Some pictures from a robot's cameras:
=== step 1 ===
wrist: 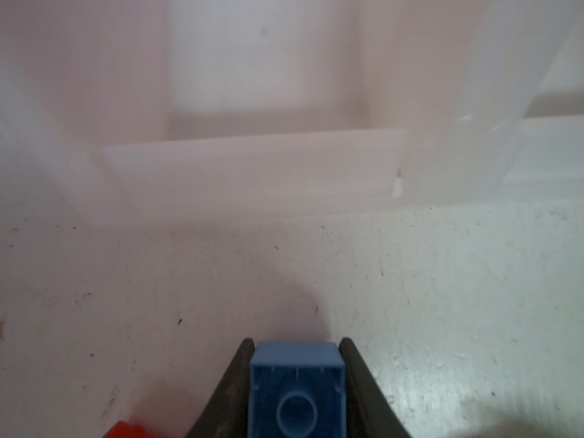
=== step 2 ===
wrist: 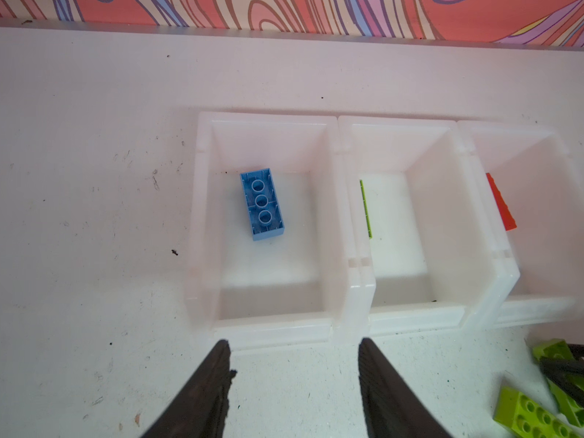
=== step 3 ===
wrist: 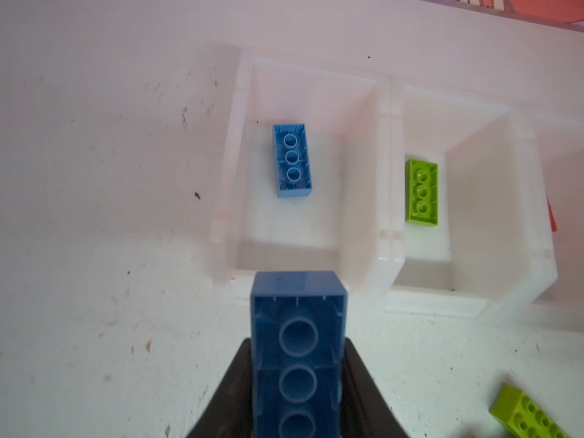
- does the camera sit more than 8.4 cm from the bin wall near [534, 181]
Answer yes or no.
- yes
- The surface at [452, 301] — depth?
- 20.5 cm
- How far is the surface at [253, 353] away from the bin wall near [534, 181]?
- 25.1 cm
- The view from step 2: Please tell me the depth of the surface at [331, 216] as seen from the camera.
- 21.4 cm
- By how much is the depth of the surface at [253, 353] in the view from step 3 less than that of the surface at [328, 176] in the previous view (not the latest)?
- 14.1 cm
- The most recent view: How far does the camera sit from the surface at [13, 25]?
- 24.7 cm
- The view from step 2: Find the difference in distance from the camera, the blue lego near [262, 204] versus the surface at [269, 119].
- 3.7 cm
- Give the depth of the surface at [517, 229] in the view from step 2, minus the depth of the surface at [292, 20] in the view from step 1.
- 17.2 cm
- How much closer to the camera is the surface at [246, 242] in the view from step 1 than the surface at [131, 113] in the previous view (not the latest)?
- 17.3 cm
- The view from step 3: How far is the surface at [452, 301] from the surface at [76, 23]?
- 44.5 cm
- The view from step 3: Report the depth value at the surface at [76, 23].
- 25.6 cm
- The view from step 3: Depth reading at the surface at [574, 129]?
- 22.3 cm
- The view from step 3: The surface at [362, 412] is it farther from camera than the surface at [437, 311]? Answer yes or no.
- no
